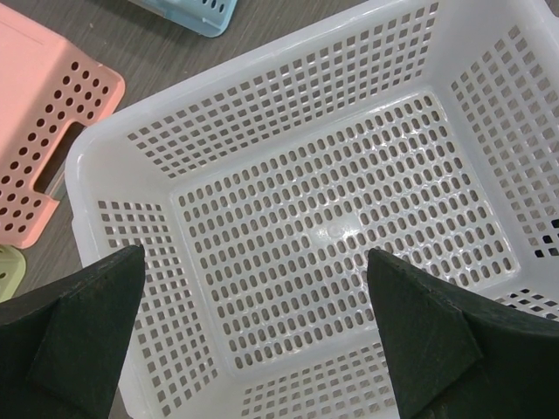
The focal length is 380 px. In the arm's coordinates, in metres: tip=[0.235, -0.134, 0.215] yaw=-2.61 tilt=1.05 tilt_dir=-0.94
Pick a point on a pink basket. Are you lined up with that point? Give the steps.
Pink basket: at (0, 91)
Going straight down, the gripper lands at: (292, 267)
Gap right in the picture ≈ -0.238 m
Gap up in the picture ≈ 0.146 m
Picture right, in the arm's axes = (cos(yaw), sin(yaw)) = (cos(-2.61), sin(-2.61)) = (-0.862, -0.507)
Picture up, in the arm's axes = (-sin(yaw), cos(yaw)) = (0.507, -0.862)
Move = gap right × picture right + gap up × picture up = -0.238 × (-0.862, -0.507) + 0.146 × (0.507, -0.862) = (0.279, -0.005) m
Target = tip + move = (0.235, -0.134) + (0.279, -0.005) = (0.514, -0.139) m
Length of the move = √(0.279² + (-0.005)²) = 0.279 m
Lined up (within 0.02 m)? 0.279 ≥ 0.02, so no
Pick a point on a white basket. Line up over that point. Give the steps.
White basket: at (411, 133)
Going straight down, the gripper lands at: (292, 267)
Gap right in the picture ≈ 0.110 m
Gap up in the picture ≈ 0.120 m
Picture right, in the arm's axes = (cos(yaw), sin(yaw)) = (cos(-2.61), sin(-2.61)) = (-0.862, -0.507)
Picture up, in the arm's axes = (-sin(yaw), cos(yaw)) = (0.507, -0.862)
Move = gap right × picture right + gap up × picture up = 0.110 × (-0.862, -0.507) + 0.120 × (0.507, -0.862) = (-0.034, -0.159) m
Target = tip + move = (0.235, -0.134) + (-0.034, -0.159) = (0.201, -0.293) m
Length of the move = √((-0.034)² + (-0.159)²) = 0.163 m
Already lined up (within 0.02 m)? 0.163 ≥ 0.02, so no
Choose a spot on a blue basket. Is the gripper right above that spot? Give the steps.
Blue basket: at (205, 22)
Going straight down, the gripper lands at: (292, 267)
Gap right in the picture ≈ -0.078 m
Gap up in the picture ≈ 0.233 m
Picture right, in the arm's axes = (cos(yaw), sin(yaw)) = (cos(-2.61), sin(-2.61)) = (-0.862, -0.507)
Picture up, in the arm's axes = (-sin(yaw), cos(yaw)) = (0.507, -0.862)
Move = gap right × picture right + gap up × picture up = -0.078 × (-0.862, -0.507) + 0.233 × (0.507, -0.862) = (0.185, -0.161) m
Target = tip + move = (0.235, -0.134) + (0.185, -0.161) = (0.420, -0.295) m
Length of the move = √(0.185² + (-0.161)²) = 0.245 m
Lined up (within 0.02 m)? 0.245 ≥ 0.02, so no
